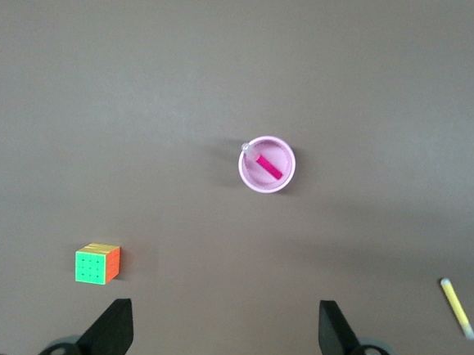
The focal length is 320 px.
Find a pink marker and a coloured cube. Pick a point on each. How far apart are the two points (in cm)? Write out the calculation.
Pink marker: at (249, 150), depth ≈ 49.1 cm
Coloured cube: at (97, 259), depth ≈ 59.1 cm
Offset across the image ≈ 34.0 cm
Depth offset = 59.1 − 49.1 = 10.0 cm
Distance = √(offset across the image² + depth offset²) = √(34.0² + 10.0²) = 35.4 cm
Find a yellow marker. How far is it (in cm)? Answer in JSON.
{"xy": [445, 284], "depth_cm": 60.3}
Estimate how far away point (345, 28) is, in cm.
55.5
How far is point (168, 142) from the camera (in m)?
0.607
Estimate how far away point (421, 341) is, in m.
0.632
